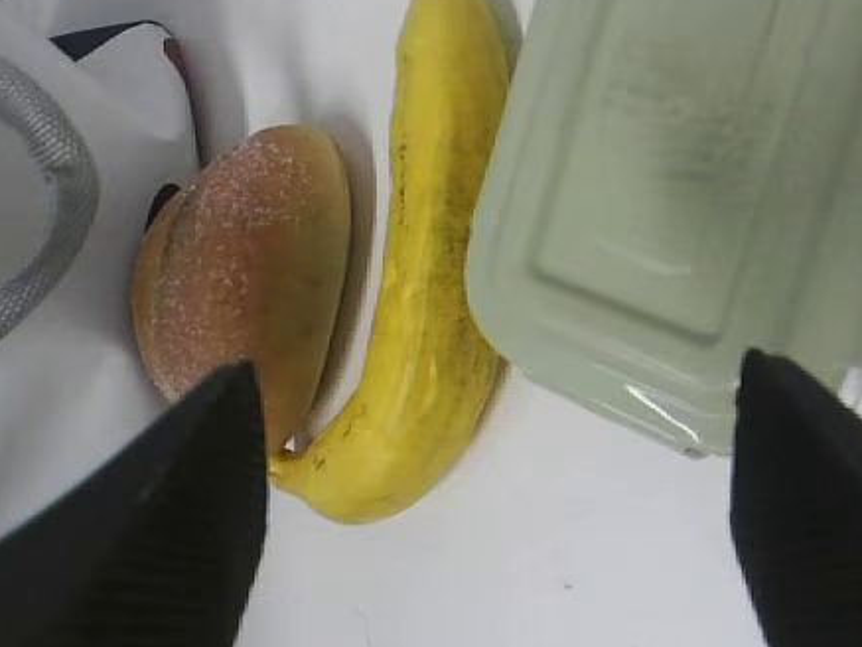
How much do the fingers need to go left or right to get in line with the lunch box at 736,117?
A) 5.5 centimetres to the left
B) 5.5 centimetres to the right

B

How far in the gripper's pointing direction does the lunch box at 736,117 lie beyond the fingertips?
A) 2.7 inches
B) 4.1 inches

B

